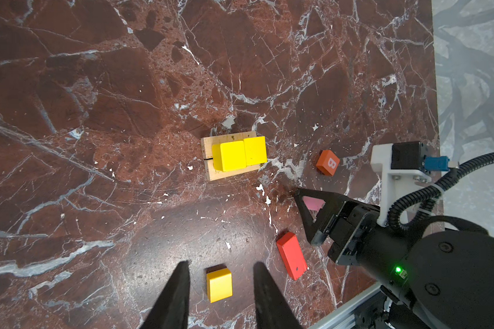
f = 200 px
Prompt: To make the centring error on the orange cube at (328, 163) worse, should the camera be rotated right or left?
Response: Left

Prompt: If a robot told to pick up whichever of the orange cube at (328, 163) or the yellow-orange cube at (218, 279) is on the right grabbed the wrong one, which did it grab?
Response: The yellow-orange cube

